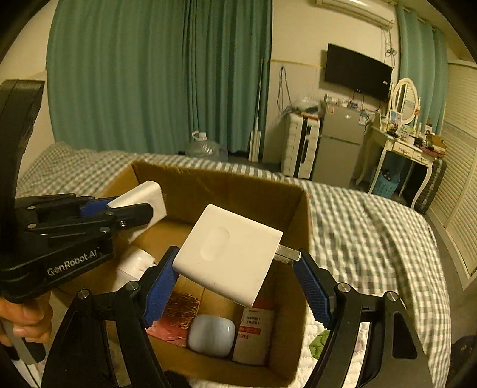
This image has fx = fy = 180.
Relative to the cardboard box located at 277,205, is the larger square white charger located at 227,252 closer to or farther from the camera?
=> Closer
Would the larger square white charger turn out narrow enough for fingers spreading to 11 cm?
=> Yep
